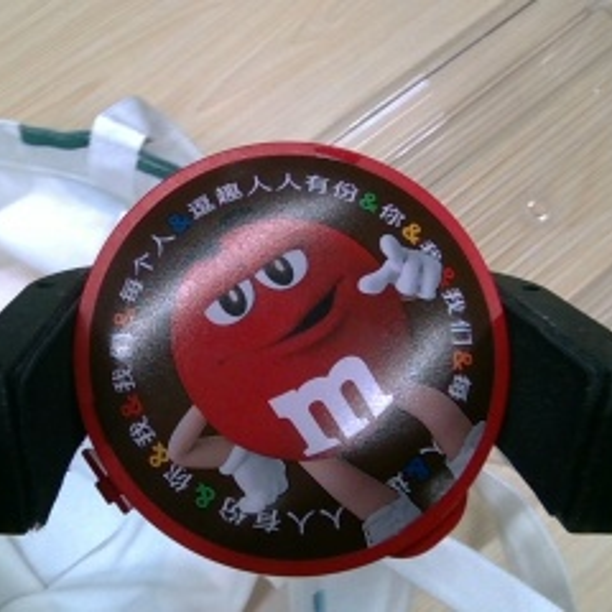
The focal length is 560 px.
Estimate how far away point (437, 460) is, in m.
0.080
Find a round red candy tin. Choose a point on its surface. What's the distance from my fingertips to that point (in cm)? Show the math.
Where the fingertips would meet: pixel (294, 316), depth ≈ 11.2 cm
Round red candy tin: pixel (291, 337), depth ≈ 8.1 cm
Ahead = object depth - fingertip depth = 8.1 - 11.2 = -3.1 cm
Right of the fingertips ≈ -0.3 cm
Down from the fingertips ≈ 0.3 cm
Straight-line distance = √(ahead² + right² + down²) = √((-3.1)² + (-0.3)² + 0.3²) = 3.1 cm
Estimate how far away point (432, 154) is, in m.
0.320
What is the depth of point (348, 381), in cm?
8.0
